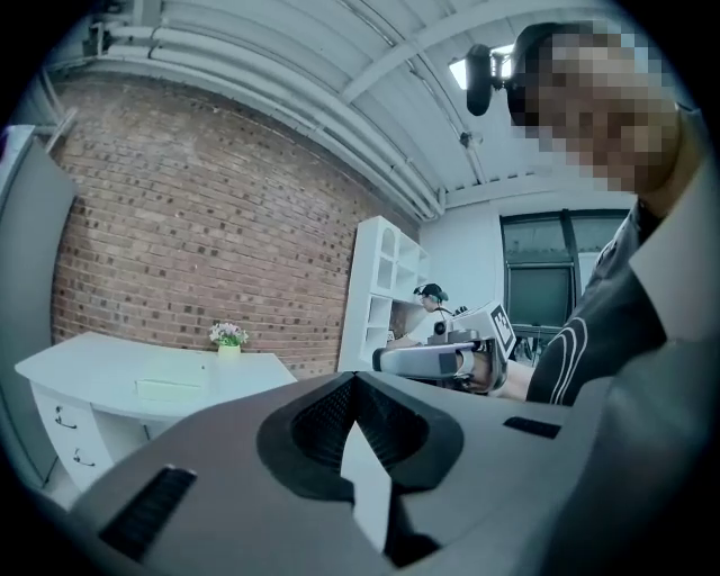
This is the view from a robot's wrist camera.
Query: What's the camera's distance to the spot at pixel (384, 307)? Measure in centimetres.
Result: I'd estimate 145.0 centimetres.
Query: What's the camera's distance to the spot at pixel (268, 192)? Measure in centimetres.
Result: I'd estimate 104.1 centimetres.
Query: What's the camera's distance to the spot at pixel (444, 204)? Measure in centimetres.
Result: I'd estimate 214.3 centimetres.
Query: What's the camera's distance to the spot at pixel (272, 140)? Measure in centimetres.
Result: I'd estimate 100.9 centimetres.
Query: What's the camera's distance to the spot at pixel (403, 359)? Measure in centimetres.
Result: I'd estimate 14.3 centimetres.
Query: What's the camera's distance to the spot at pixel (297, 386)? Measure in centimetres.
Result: I'd estimate 8.8 centimetres.
